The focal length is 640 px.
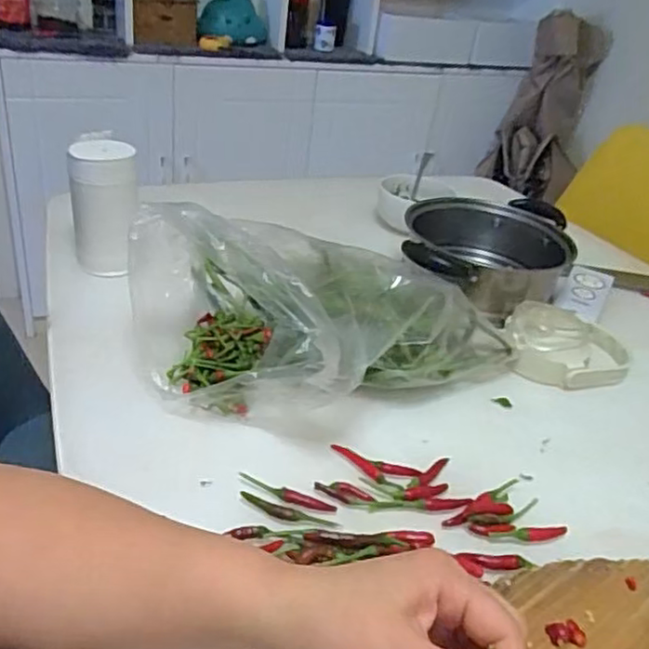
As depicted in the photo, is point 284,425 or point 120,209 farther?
point 120,209

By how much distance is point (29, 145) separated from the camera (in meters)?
1.51

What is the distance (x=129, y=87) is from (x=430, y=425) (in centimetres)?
127.7

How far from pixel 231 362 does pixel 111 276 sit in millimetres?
213

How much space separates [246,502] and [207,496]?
0.096ft

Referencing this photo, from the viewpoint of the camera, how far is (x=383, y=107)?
1.85m

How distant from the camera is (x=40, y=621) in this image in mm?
323

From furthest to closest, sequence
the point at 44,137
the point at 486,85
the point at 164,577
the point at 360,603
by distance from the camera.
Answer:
the point at 486,85, the point at 44,137, the point at 164,577, the point at 360,603

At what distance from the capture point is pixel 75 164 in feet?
2.08

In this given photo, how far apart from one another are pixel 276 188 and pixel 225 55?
787 mm

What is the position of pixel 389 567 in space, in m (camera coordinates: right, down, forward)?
(0.030, 0.115, 0.307)

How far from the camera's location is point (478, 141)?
6.410ft

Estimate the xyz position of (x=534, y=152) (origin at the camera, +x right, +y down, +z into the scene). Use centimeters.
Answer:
(62.3, -51.2, 193.3)

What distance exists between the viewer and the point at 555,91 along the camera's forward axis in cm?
184.3

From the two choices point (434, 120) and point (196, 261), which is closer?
point (196, 261)

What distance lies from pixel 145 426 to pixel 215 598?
0.23 metres

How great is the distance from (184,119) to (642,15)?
127.4cm

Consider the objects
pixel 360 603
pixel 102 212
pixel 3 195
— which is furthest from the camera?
pixel 3 195

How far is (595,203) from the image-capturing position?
104.5 centimetres

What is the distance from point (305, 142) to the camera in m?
1.77

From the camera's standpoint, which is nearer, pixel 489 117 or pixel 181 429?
pixel 181 429

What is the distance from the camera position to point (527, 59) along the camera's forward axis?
1.85m

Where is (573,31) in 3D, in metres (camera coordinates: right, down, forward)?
(0.666, -0.788, 1.739)
